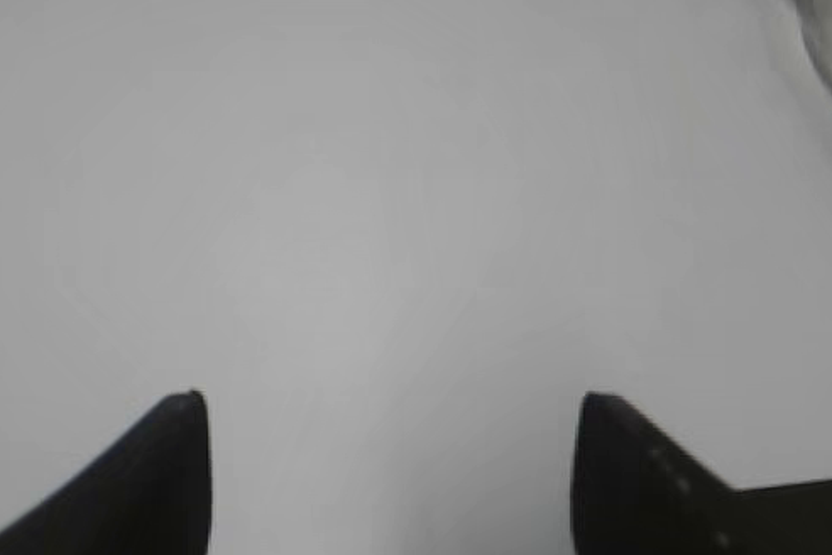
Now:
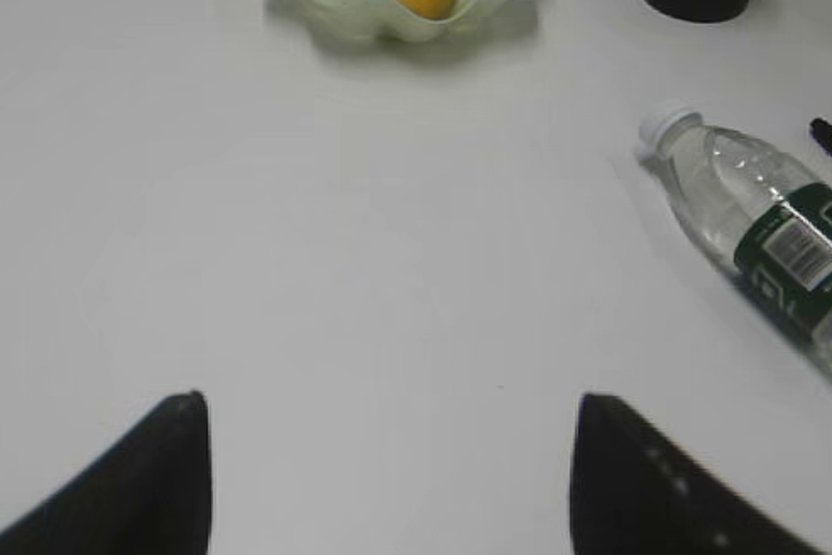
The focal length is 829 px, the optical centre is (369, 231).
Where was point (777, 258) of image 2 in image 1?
out of view
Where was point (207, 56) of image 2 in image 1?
out of view
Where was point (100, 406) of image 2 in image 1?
[219, 264]
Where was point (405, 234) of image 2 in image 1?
[509, 76]
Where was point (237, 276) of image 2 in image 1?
[338, 127]
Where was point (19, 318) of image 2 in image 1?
[132, 173]
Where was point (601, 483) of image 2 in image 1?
on the gripper
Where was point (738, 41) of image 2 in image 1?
out of view
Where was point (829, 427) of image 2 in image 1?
out of view
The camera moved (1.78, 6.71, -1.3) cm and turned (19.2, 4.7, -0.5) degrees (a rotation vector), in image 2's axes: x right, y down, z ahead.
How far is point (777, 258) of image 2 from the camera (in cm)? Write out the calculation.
Match in image 1: out of view, so can't triangulate
Depth by eye ≈ 40.2 cm
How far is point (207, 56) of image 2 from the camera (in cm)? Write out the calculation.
Match in image 1: out of view, so can't triangulate
Depth by eye ≈ 56.3 cm
